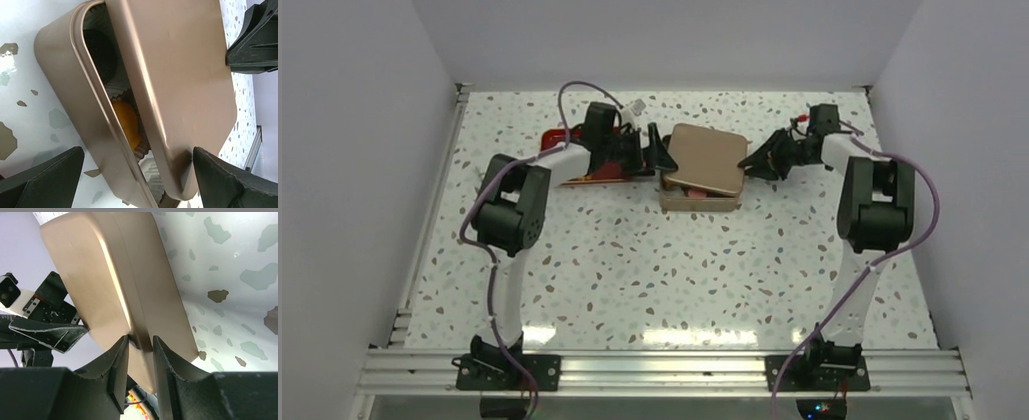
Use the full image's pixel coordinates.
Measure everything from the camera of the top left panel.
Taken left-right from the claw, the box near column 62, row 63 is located 0.045 m to the left.
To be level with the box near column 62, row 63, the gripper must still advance 0.024 m.
